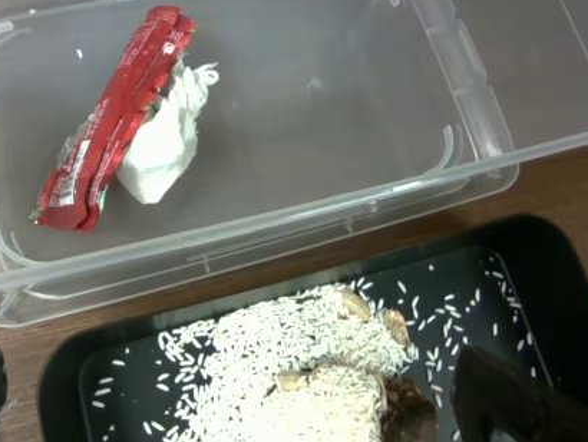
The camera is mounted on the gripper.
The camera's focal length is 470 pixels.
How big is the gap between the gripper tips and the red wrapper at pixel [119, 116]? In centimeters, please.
15.3 cm
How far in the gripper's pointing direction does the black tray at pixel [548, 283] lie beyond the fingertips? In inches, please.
5.3 in
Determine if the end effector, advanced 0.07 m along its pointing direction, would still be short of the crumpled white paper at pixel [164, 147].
yep
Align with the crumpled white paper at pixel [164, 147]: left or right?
left
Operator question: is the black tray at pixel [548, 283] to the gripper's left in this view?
nope
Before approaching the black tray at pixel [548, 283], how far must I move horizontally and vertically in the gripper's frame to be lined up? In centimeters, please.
right by 17.1 cm and down by 7.5 cm
